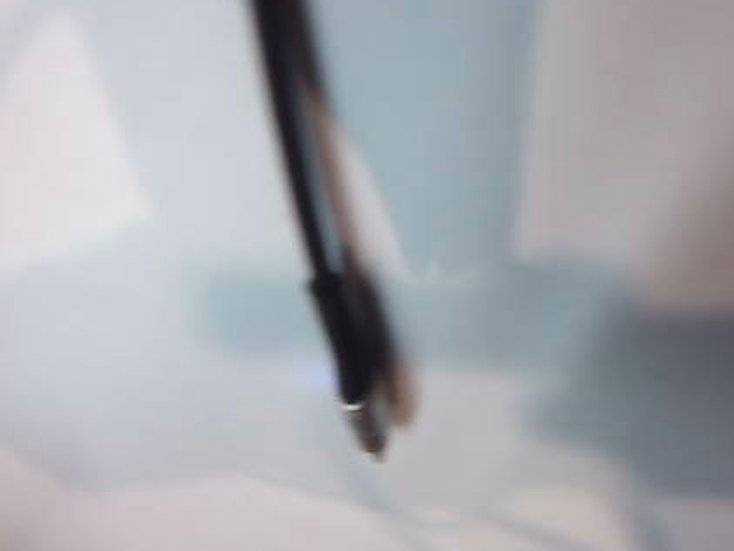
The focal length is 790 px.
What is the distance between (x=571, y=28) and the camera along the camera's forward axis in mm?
83

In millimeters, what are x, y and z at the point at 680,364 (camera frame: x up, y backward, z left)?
(-14, -123, -50)

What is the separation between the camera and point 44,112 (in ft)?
0.368

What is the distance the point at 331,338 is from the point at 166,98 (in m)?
0.044

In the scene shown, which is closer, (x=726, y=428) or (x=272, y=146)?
(x=272, y=146)

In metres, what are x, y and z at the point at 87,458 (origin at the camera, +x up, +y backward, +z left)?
(-0.045, -0.204, 0.069)

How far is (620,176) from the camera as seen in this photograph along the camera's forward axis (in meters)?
0.097

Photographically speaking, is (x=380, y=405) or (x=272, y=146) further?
(x=380, y=405)

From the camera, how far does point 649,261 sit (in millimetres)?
107

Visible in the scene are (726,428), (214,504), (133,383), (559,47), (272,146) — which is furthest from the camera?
(214,504)

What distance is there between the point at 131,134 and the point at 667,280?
0.077 meters

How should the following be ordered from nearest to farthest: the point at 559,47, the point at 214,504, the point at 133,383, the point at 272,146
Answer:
the point at 559,47 < the point at 272,146 < the point at 133,383 < the point at 214,504

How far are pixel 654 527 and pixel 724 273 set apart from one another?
3.31 inches

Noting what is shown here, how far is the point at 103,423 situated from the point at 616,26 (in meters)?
0.148

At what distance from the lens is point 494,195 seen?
104 millimetres

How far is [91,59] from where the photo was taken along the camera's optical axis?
0.337 ft

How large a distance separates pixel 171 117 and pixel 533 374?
7.1cm

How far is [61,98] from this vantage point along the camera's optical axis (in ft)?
0.358

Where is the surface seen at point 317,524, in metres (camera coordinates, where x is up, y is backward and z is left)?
(-0.064, -0.206, 0.013)

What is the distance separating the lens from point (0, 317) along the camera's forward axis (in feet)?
0.521

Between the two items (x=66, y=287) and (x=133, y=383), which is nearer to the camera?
(x=66, y=287)

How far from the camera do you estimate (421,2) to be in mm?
85
